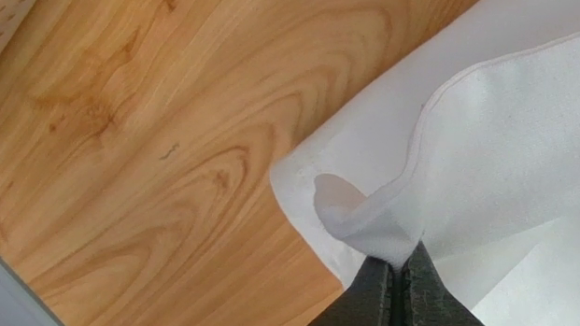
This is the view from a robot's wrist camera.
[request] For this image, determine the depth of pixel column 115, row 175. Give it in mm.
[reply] 301
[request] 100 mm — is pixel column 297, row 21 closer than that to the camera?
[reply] no
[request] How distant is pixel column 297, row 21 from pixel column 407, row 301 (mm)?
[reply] 162
